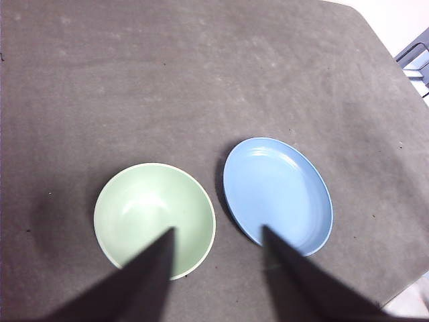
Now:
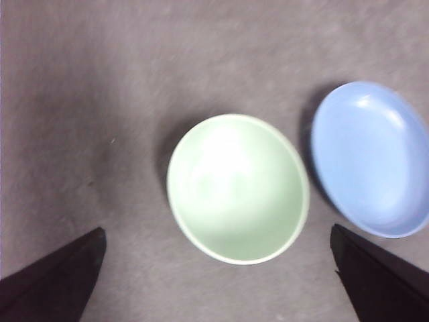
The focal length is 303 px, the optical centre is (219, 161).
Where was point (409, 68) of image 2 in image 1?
[304, 126]
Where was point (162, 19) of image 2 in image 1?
[97, 97]
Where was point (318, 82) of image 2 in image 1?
[229, 140]
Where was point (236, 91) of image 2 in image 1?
[160, 149]
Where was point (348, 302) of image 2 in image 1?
[266, 320]
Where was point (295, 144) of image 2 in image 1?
[212, 188]
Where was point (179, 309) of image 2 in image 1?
out of view
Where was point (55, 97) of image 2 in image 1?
[1, 160]
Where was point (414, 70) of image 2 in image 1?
[308, 127]
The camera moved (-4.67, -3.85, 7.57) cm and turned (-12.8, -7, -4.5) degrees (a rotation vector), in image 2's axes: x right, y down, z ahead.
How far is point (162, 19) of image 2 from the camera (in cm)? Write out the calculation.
In image 1: (97, 97)
Lens distortion: small
Without the rotation = (97, 97) rotated by (12.8, 7, 4.5) degrees = (139, 17)
Disparity in x = 139 - 162 = -23 px
Pixels from centre = 139 - 219 = -80 px
Depth = (focal length · move right - pixels from centre · move ahead) / disparity = (303 · (-4.67) - (-80) · 7.57) / (-23) = (-1415.01 - (-605.6)) / (-23) = -809.41 / (-23) = 35.2 cm
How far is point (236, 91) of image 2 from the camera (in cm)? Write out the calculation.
In image 1: (160, 149)
Lens distortion: small
Without the rotation = (160, 149) rotated by (12.8, 7, 4.5) degrees = (200, 77)
Disparity in x = 200 - 236 = -36 px
Pixels from centre = 200 - 219 = -19 px
Depth = (focal length · move right - pixels from centre · move ahead) / disparity = (303 · (-4.67) - (-19) · 7.57) / (-36) = (-1415.01 - (-143.83)) / (-36) = -1271.18 / (-36) = 35.3 cm
